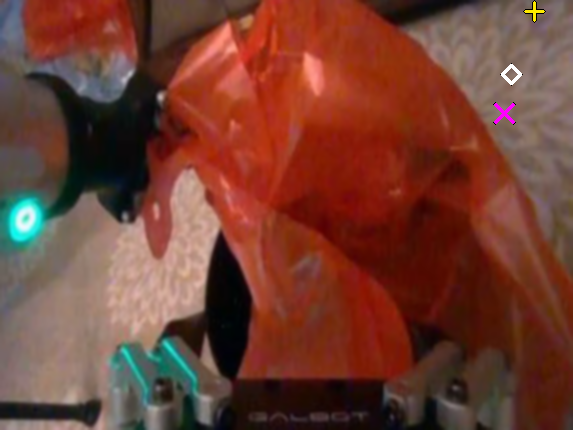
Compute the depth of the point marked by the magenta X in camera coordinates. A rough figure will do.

In this image, the depth of the point marked by the magenta X is roughly 645 mm.

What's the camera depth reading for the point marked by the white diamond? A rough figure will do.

The z-distance from the camera to the point marked by the white diamond is 674 mm.

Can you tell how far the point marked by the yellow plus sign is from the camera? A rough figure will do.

From the viewpoint of this photo, the point marked by the yellow plus sign is 715 mm away.

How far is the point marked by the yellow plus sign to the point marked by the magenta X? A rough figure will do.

As the crow flies, the point marked by the yellow plus sign to the point marked by the magenta X is 178 mm.

